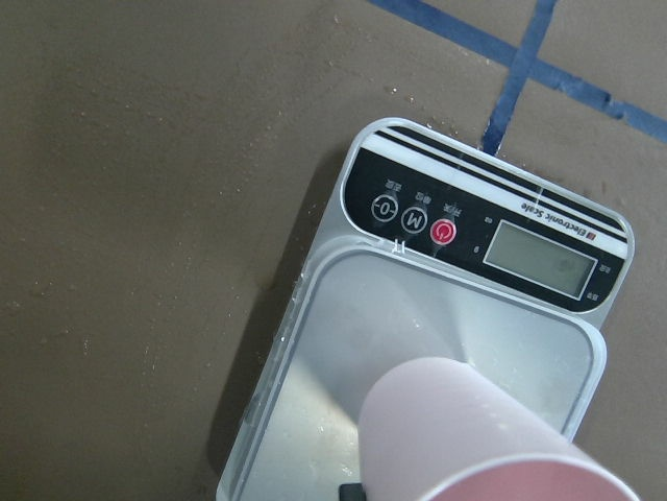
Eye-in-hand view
the red button at (444, 231) depth estimate (centimetres) = 21.9
the surface at (256, 354) z distance from camera (centimetres) = 23.9
the grey display at (539, 260) camera depth (centimetres) = 22.7
farthest of the surface at (193, 458) and the surface at (476, 287) = surface at (193, 458)
the red button at (444, 231) distance from the grey display at (539, 260) (centimetres) = 4.9
the surface at (294, 157) camera depth (centimetres) = 22.4
